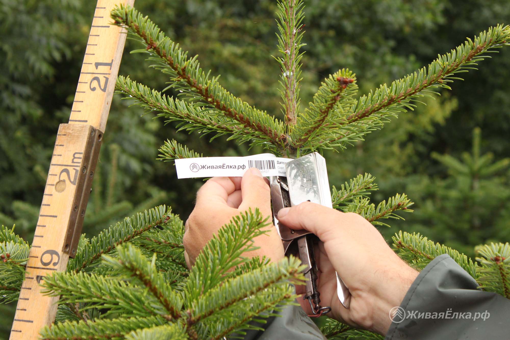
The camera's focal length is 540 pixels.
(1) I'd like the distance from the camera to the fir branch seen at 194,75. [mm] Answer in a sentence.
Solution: The z-distance from the camera to the fir branch seen at 194,75 is 520 millimetres.
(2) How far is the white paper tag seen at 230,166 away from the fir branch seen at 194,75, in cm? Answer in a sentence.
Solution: The distance from the white paper tag seen at 230,166 to the fir branch seen at 194,75 is 12 centimetres.
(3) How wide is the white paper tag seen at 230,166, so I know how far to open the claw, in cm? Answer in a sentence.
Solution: To grasp the white paper tag seen at 230,166, the gripper must open about 2 centimetres.
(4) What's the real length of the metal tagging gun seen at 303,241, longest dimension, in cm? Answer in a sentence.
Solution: The estimated length of the metal tagging gun seen at 303,241 is 17 centimetres.
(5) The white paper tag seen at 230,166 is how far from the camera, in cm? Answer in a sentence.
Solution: In camera coordinates, the white paper tag seen at 230,166 has a depth of 59 centimetres.
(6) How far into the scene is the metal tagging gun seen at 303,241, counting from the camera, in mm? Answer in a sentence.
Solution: The metal tagging gun seen at 303,241 lies at roughly 577 millimetres from the camera.
